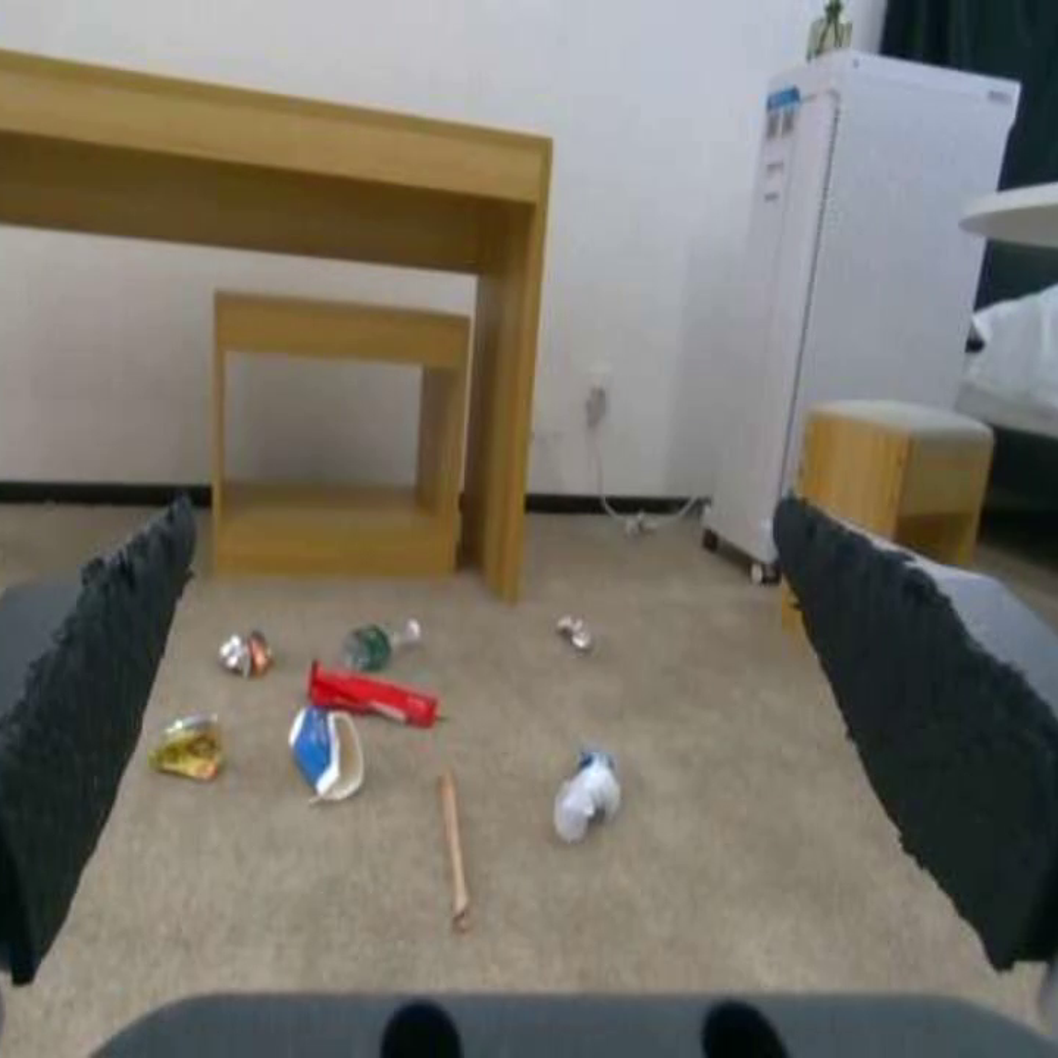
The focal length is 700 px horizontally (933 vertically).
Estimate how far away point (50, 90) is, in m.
1.222
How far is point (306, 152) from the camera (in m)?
1.346
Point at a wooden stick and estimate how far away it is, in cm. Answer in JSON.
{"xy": [451, 844], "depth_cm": 88.1}
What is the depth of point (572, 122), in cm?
207.5
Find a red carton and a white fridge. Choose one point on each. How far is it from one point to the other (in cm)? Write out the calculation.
Red carton: at (372, 694), depth ≈ 113.4 cm
White fridge: at (855, 279), depth ≈ 174.1 cm
Offset in the image plane ≈ 133.8 cm
Depth offset = 174.1 - 113.4 = 60.7 cm
Straight-line distance = √(offset in the image plane² + depth offset²) = √(133.8² + 60.7²) = 146.9 cm
